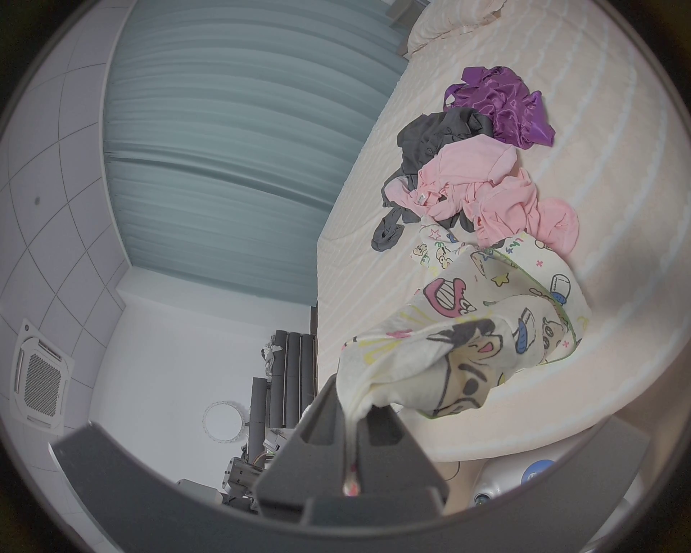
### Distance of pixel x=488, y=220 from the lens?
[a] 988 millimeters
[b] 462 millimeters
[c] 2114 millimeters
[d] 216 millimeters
d

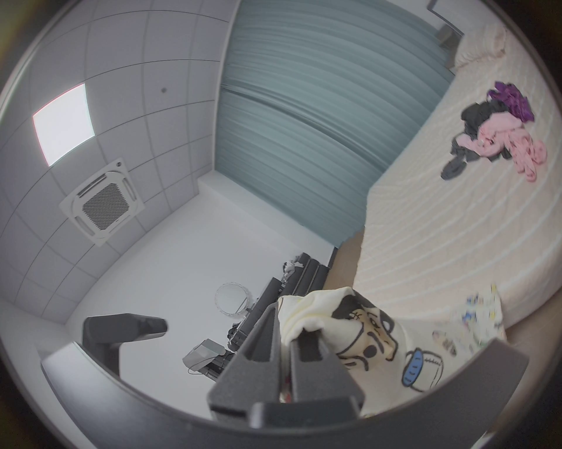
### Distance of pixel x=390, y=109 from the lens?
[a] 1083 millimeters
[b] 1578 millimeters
a

